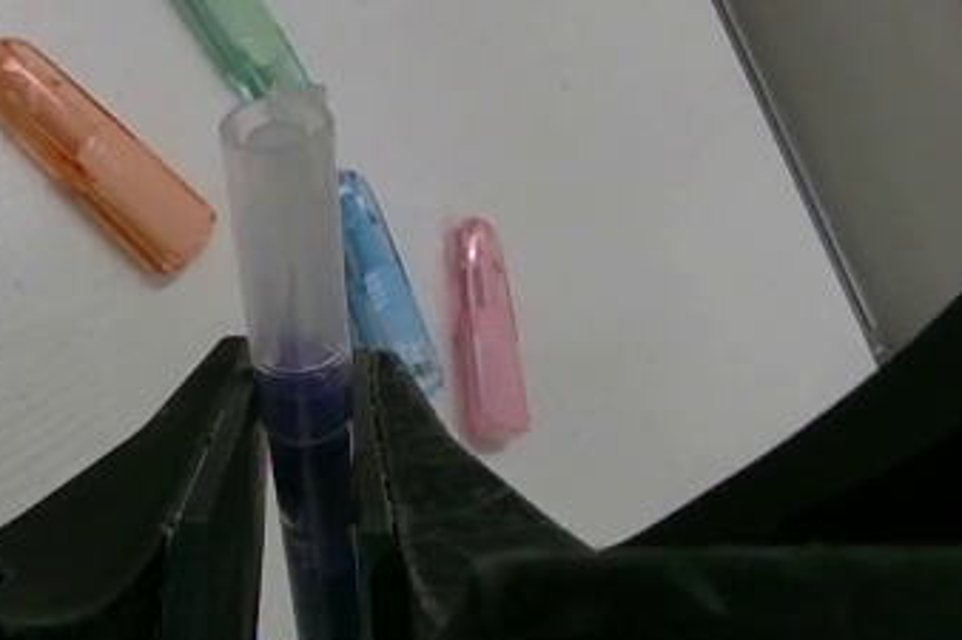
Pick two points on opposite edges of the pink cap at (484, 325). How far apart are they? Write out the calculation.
True size ~ 8.4 cm
Opposite edges: (472, 219), (498, 439)
Size in the image = sqrt((498 - 472)**2 + (439 - 219)**2) = 222 px
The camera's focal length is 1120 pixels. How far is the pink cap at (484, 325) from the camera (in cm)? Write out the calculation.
Distance = focal length * true size / size in the image = 1120 * 8.4 / 222 = 42.4 cm
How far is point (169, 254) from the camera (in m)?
0.334
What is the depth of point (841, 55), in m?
0.673
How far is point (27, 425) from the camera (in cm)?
29.8
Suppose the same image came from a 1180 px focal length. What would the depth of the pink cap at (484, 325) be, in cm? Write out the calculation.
Distance = focal length * true size / size in the image = 1180 * 8.4 / 222 = 44.6 cm
